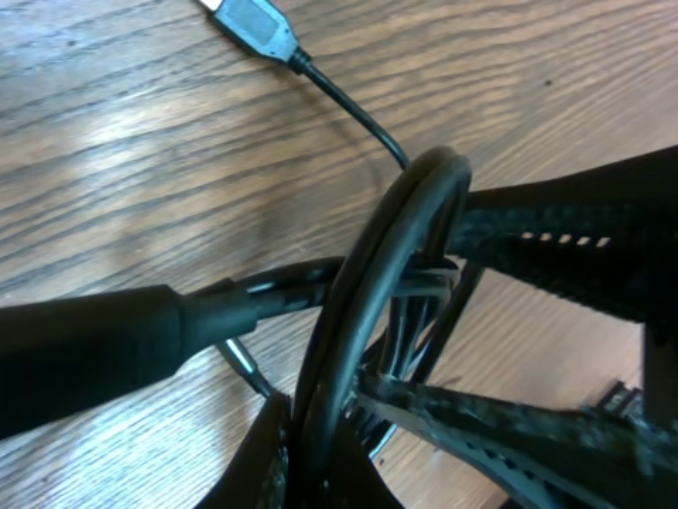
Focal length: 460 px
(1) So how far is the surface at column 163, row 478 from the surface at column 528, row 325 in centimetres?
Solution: 25.5 cm
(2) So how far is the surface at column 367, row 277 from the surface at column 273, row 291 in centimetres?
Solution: 4.1 cm
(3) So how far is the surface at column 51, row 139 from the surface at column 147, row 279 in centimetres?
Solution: 5.5 cm
